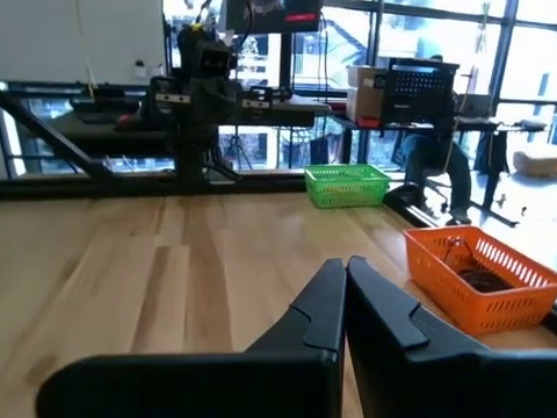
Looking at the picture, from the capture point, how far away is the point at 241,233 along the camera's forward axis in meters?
0.58

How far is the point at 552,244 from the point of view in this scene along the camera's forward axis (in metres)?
2.56

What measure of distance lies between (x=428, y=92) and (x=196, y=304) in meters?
2.27

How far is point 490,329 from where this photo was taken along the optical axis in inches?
13.88

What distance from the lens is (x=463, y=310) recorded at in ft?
1.17

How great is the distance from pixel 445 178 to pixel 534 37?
1.85 meters

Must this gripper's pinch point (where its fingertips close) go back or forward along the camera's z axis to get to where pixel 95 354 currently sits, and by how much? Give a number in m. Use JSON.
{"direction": "forward", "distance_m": 0.230}

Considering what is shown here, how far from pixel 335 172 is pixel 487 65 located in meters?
3.67

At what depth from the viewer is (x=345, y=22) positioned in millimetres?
3084

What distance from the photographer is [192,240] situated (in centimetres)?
55.3

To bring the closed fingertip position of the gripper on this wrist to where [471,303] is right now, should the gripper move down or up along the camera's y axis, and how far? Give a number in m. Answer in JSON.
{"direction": "down", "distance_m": 0.071}

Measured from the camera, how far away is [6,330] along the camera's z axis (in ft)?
1.21

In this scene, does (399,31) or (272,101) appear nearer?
(272,101)

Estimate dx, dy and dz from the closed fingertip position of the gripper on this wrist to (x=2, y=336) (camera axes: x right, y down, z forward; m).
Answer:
(-0.267, 0.096, 0.252)

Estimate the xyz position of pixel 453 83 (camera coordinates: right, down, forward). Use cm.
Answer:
(108.7, -78.4, 224.6)

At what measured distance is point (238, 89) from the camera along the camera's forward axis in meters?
0.57

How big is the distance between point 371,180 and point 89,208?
0.49 m

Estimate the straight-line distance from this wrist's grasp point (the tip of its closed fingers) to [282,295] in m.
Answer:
0.33

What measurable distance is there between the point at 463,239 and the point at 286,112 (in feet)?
1.10

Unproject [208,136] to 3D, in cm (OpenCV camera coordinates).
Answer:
(-12.8, -13.5, 71.3)

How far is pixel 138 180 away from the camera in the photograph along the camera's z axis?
0.75 metres

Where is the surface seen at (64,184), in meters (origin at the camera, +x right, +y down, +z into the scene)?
(-0.396, -0.047, 0.736)

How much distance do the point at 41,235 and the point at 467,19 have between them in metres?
3.86

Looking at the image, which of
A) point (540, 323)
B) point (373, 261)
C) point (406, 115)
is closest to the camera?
point (540, 323)

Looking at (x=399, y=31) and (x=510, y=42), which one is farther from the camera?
(x=510, y=42)

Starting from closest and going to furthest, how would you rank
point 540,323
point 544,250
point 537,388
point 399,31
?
1. point 537,388
2. point 540,323
3. point 544,250
4. point 399,31

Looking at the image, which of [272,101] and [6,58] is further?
[6,58]
